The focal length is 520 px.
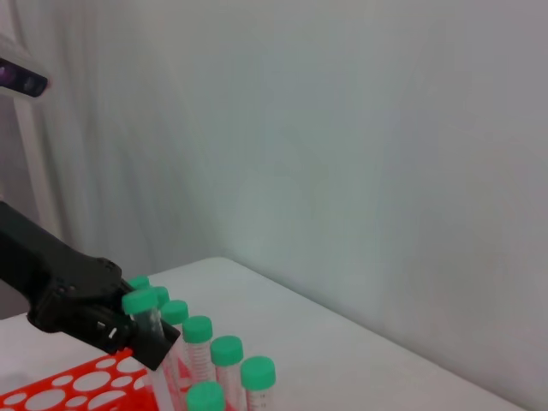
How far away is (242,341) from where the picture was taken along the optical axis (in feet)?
1.644

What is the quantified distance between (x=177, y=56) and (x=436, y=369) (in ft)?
1.718

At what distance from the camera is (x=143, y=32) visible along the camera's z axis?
78.9cm

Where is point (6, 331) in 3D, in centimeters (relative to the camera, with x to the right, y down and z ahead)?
(-27.7, 12.7, 53.0)

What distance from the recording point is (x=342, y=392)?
0.416 metres

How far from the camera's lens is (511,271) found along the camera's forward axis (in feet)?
1.295

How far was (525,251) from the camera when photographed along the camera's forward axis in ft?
1.255

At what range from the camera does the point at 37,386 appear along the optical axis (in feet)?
1.347

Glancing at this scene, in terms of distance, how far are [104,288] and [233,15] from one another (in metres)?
0.412

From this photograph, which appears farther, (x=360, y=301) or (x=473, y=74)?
(x=360, y=301)

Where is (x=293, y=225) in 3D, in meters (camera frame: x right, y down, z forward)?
(0.016, 0.022, 0.597)

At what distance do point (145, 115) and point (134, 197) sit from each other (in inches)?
7.17

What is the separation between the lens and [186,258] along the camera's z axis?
842mm

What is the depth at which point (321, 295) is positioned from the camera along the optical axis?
581mm

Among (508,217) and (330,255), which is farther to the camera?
(330,255)

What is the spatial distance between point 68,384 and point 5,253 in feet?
0.586

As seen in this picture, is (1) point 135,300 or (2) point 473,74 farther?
(2) point 473,74
